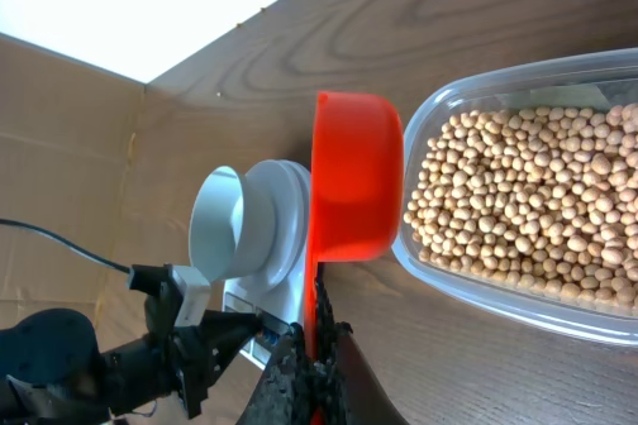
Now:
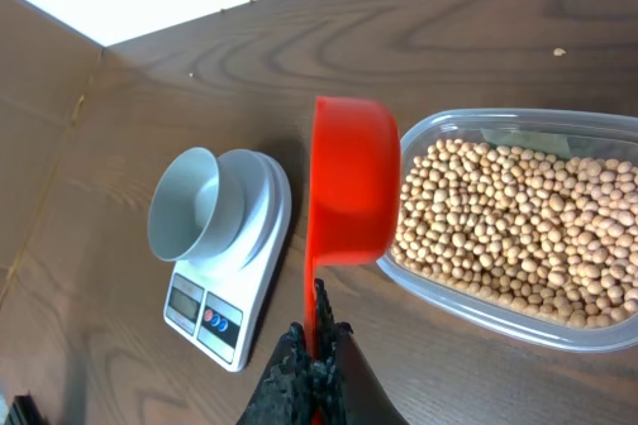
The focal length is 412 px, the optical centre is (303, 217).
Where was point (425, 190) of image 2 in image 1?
[444, 174]
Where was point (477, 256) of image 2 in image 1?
[512, 241]
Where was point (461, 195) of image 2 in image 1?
[483, 174]
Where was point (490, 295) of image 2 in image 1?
[534, 284]
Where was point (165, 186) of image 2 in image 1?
[201, 208]
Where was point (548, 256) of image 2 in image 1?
[600, 229]
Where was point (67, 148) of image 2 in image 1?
[128, 184]
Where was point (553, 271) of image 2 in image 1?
[608, 247]
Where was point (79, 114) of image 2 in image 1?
[133, 151]
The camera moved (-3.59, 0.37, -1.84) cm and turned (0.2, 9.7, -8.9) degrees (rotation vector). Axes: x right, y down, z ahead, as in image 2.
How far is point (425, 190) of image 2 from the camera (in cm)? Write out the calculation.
In image 1: (444, 174)
Lens distortion: small
With the camera's turn undone = (444, 174) rotated by (-0.2, -9.7, 8.9) degrees = (374, 193)
Parallax in x = 374 - 425 = -51 px
Pixels from centre = 374 - 303 = 71 px
Depth = (focal length * move right - pixels from centre * move ahead) / parallax = (412 * (-3.59) - 71 * (-1.84)) / (-51) = (-1479.08 - (-130.64)) / (-51) = -1348.44 / (-51) = 26.4 cm
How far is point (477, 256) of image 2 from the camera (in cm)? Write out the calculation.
In image 1: (512, 241)
Lens distortion: small
With the camera's turn undone = (512, 241) rotated by (-0.2, -9.7, 8.9) degrees = (425, 266)
Parallax in x = 425 - 477 = -52 px
Pixels from centre = 425 - 303 = 122 px
Depth = (focal length * move right - pixels from centre * move ahead) / parallax = (412 * (-3.59) - 122 * (-1.84)) / (-52) = (-1479.08 - (-224.48)) / (-52) = -1254.6 / (-52) = 24.1 cm
